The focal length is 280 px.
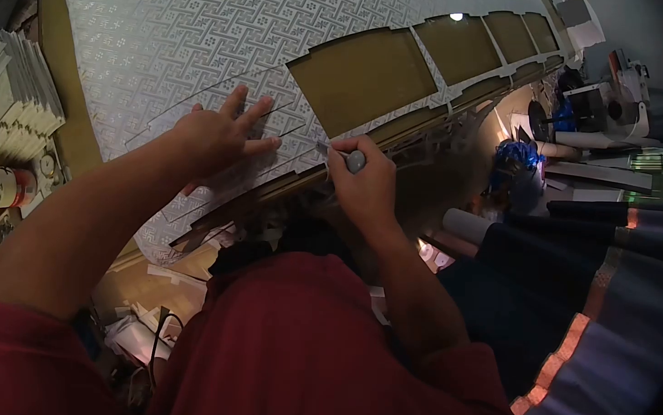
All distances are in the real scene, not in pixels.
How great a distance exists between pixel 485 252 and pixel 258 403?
1406 mm

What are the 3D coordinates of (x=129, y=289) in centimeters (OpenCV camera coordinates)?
(-100.7, 45.1, 111.2)

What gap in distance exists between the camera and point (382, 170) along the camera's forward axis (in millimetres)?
325

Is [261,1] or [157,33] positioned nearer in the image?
[157,33]

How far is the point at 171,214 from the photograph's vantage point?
0.367m

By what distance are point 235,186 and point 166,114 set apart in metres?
0.154

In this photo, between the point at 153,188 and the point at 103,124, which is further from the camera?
the point at 103,124

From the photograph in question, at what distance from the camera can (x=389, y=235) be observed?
1.094 ft

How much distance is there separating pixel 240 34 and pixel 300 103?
0.499ft

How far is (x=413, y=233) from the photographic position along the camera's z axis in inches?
61.58

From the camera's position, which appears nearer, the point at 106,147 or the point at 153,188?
the point at 153,188

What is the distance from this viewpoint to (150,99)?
335 millimetres

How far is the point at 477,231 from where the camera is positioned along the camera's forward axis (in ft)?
5.013

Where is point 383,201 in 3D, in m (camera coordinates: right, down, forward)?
(0.062, -0.006, 0.330)

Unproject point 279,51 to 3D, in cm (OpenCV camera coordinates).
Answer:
(-7.6, -24.6, 38.6)

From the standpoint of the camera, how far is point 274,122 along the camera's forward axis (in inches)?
15.65

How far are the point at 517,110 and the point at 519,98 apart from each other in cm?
14.2

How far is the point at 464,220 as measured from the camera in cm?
163.4

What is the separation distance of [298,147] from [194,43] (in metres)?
0.242

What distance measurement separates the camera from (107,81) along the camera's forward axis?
0.305m

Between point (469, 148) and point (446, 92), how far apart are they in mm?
1244
